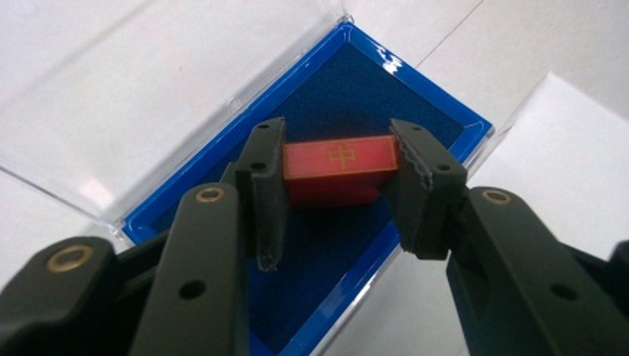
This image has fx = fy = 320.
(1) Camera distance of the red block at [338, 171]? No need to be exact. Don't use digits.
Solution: Ten centimetres
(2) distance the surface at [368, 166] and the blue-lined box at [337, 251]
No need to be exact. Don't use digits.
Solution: Four centimetres
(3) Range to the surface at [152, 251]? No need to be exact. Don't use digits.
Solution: Seven centimetres
